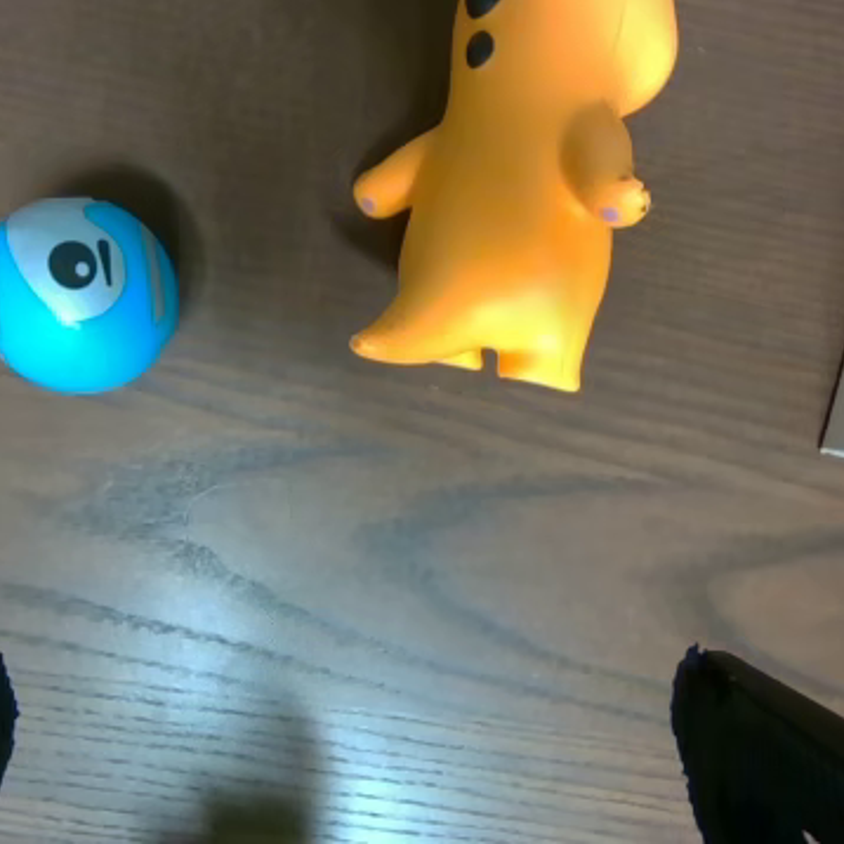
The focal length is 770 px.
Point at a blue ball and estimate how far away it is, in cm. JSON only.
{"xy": [76, 281], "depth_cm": 20.7}
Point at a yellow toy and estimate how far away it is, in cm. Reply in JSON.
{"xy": [515, 182], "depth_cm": 20.9}
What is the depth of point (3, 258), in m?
0.208
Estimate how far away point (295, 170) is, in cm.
26.5
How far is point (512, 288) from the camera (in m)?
0.211
